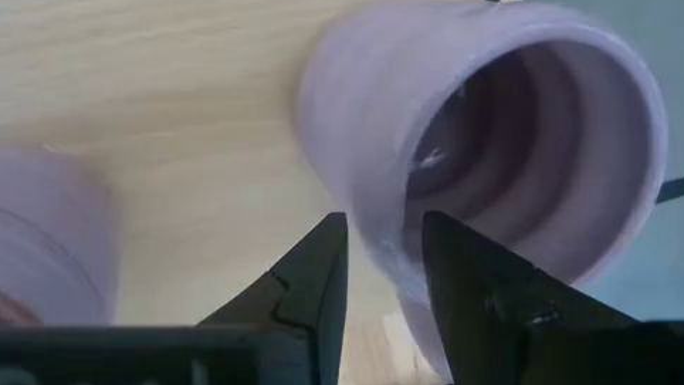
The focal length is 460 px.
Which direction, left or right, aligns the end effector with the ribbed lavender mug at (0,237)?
Hmm, left.
